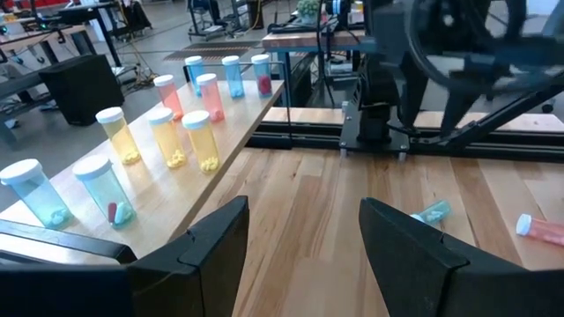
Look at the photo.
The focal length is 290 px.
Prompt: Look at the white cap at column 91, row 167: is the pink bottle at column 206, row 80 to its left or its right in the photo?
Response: right

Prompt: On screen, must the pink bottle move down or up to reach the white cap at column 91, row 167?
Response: down

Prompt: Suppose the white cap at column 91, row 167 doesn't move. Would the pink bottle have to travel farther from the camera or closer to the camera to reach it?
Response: closer

